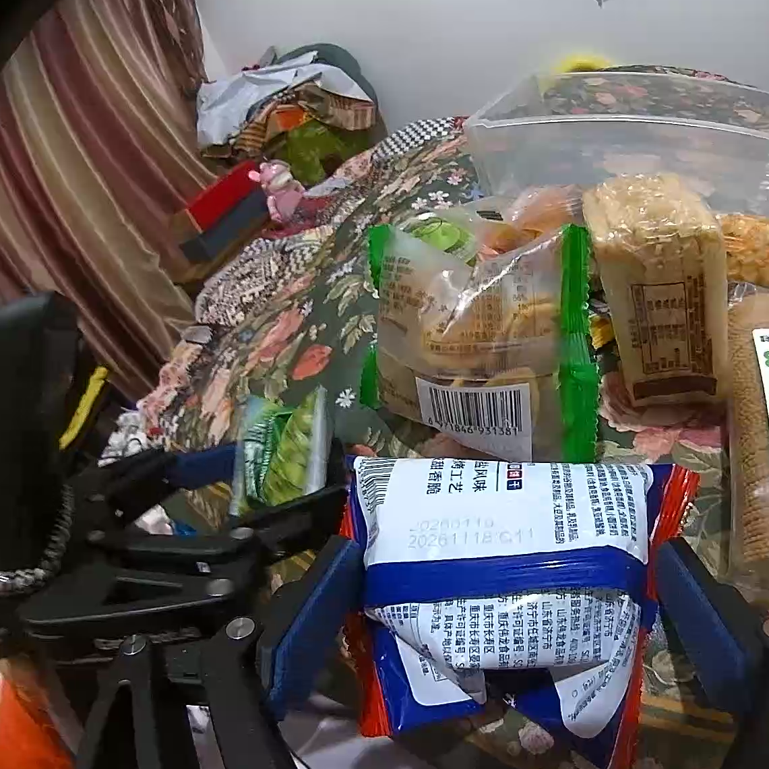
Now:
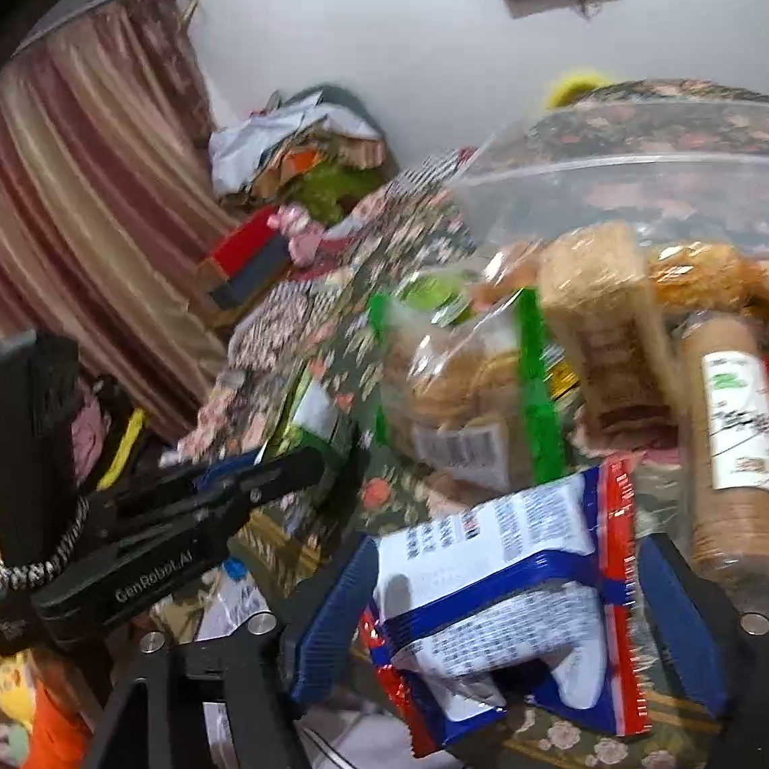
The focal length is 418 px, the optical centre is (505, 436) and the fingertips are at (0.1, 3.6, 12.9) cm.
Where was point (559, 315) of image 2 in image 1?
[617, 257]
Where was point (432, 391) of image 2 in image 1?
[451, 334]
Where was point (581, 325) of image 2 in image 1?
[639, 274]
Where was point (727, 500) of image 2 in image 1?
out of view
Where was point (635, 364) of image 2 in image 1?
[690, 328]
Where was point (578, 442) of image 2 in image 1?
[604, 414]
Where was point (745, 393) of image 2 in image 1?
out of view
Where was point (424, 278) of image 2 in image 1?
[431, 219]
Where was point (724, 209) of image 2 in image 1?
[746, 193]
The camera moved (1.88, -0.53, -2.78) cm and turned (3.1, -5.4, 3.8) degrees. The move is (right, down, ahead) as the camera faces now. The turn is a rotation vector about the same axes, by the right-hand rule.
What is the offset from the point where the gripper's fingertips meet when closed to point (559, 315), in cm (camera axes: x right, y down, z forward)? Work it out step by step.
In image 1: (617, 257)
Lens distortion: significant, but it mostly cancels in the depth
Without the rotation = (617, 257) rotated by (-3.1, 5.4, -3.8) degrees = (646, 270)
Parallax in x = 646 − 559 = 87 px
Pixels from centre = 646 − 505 = 141 px
Depth = (focal length × move right − pixels from centre × move ahead) ÷ parallax = (418 × 1.88 − 141 × (-2.78)) ÷ 87 = (785.84 − (-391.98)) ÷ 87 = 1177.82 ÷ 87 = 13.5 cm
Right of the camera ≈ 1.8 cm
Down from the camera ≈ -4.1 cm
From the fingertips = (right, down, depth) − fingertips = (1.8, -4.1, 13.5) − (0.1, 3.6, 12.9) = (1.7, -7.7, 0.6) cm
Between the fingers? no
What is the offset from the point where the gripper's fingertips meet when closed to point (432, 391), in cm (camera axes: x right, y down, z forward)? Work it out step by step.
In image 1: (451, 334)
Lens distortion: small
Without the rotation = (451, 334) rotated by (-3.1, 5.4, -3.8) degrees = (485, 361)
Parallax in x = 485 − 432 = 53 px
Pixels from centre = 485 − 505 = -20 px
Depth = (focal length × move right − pixels from centre × move ahead) ÷ parallax = (418 × 1.88 − (-20) × (-2.78)) ÷ 53 = (785.84 − 55.6) ÷ 53 = 730.24 ÷ 53 = 13.8 cm
Right of the camera = (x − centre x) × depth ÷ focal length = (432 − 505) × 13.8 ÷ 418 = -2.4 cm
Down from the camera = (y − centre y) × depth ÷ focal length = (391 − 436) × 13.8 ÷ 418 = -1.5 cm
From the fingertips = (right, down, depth) − fingertips = (-2.4, -1.5, 13.8) − (0.1, 3.6, 12.9) = (-2.5, -5.1, 0.9) cm
Between the fingers? no
